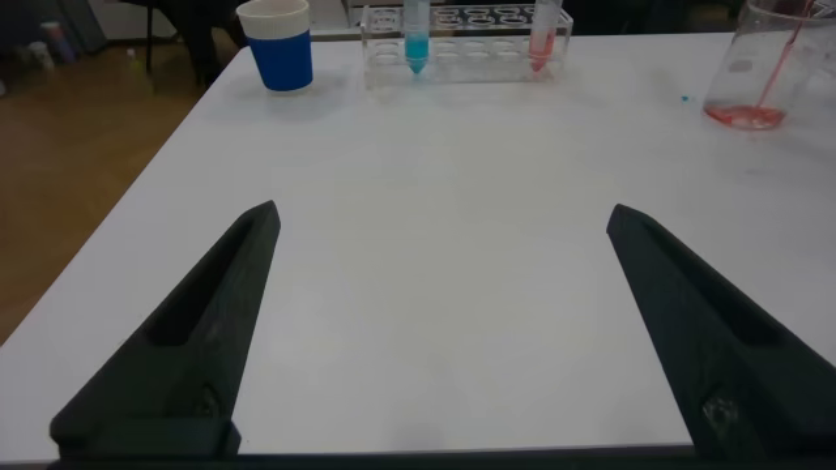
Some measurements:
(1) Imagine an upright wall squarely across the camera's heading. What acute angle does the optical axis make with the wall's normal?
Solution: 44°.
